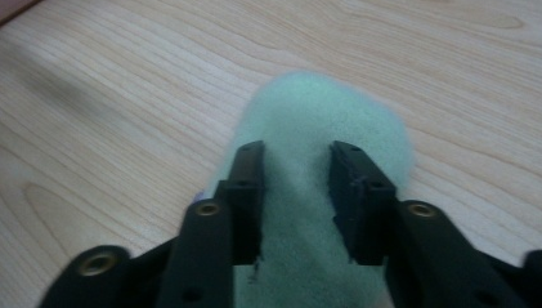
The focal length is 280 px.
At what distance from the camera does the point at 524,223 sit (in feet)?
0.367

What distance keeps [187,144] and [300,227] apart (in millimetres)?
71

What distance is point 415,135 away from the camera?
131 mm

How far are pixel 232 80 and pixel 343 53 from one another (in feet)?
0.207

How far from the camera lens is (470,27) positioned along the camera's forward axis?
0.532ft

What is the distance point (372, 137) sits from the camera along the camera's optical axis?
0.303 ft

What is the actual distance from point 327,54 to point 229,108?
0.063 meters

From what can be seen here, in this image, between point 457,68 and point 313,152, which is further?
point 457,68

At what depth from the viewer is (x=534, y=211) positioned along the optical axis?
0.114 meters

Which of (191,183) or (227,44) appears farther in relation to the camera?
(227,44)

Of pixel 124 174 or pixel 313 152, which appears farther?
pixel 124 174

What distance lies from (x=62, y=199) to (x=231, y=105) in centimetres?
8.6

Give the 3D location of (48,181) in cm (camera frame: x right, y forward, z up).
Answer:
(-10.0, 12.4, -1.2)

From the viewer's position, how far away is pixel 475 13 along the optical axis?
16.8 centimetres

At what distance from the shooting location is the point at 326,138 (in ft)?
0.301

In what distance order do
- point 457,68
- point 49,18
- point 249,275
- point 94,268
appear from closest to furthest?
point 94,268
point 249,275
point 457,68
point 49,18

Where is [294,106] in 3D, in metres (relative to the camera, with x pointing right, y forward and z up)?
(0.008, 0.097, 0.017)

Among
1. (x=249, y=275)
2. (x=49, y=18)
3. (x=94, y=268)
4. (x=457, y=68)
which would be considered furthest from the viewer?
(x=49, y=18)

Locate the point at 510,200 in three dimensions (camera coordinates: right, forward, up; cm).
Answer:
(10.0, 11.6, -1.9)

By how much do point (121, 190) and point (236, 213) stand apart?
0.259 ft

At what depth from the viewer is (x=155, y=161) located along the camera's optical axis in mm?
128

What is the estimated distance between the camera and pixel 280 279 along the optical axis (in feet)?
0.267

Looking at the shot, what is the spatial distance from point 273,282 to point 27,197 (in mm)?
116
